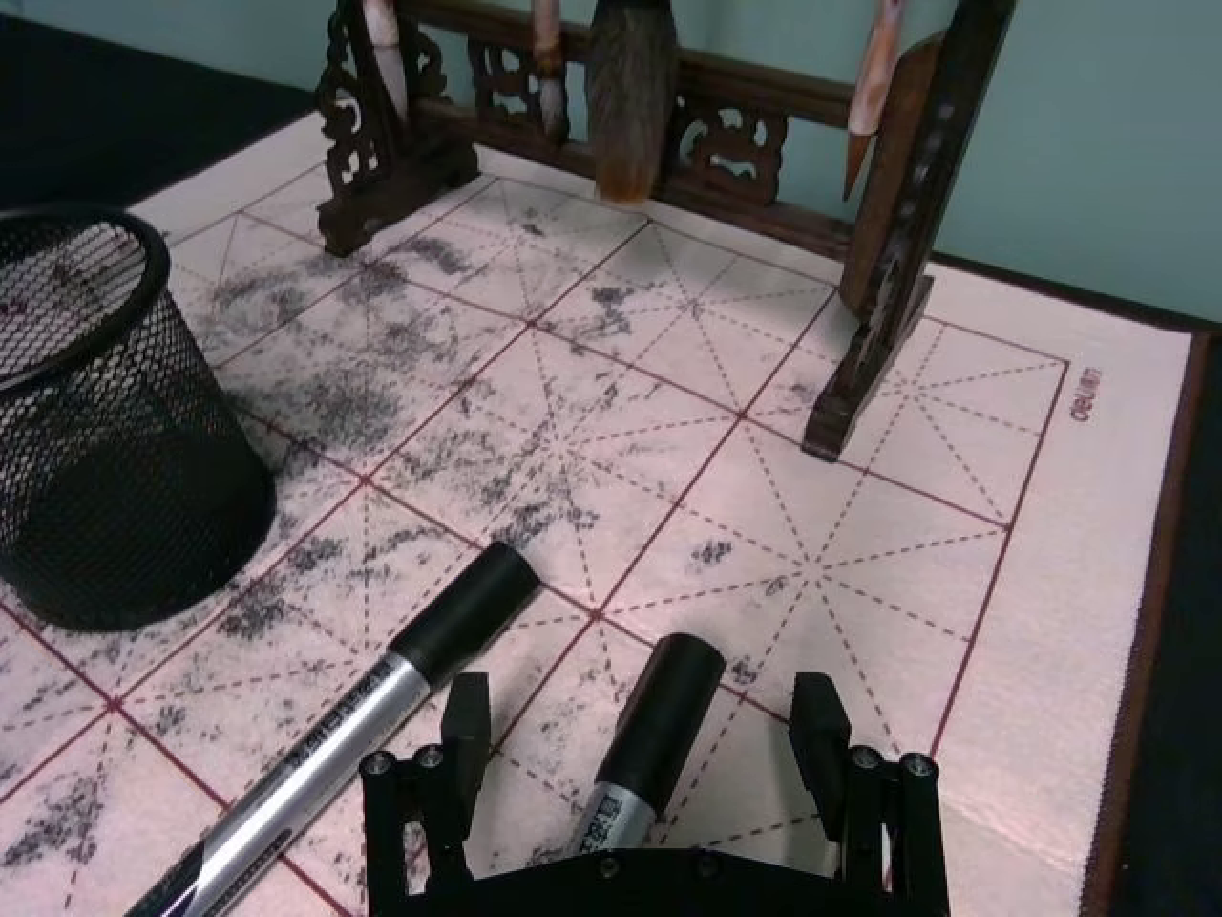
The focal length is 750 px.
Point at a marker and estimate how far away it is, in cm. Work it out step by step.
Pixel: (380, 703)
Endpoints: (314, 726), (356, 767)
Span in pixels = sqrt((356 - 314)^2 + (767 - 726)^2) = 59 px
True span: about 1.6 cm
Distance from the camera = focal length * true span / span in pixels = 750 * 1.6 / 59 = 20.3 cm
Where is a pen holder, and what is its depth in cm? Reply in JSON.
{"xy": [94, 442], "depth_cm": 19.0}
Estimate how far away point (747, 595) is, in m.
0.236
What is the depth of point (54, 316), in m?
0.223
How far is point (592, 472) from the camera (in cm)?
27.0
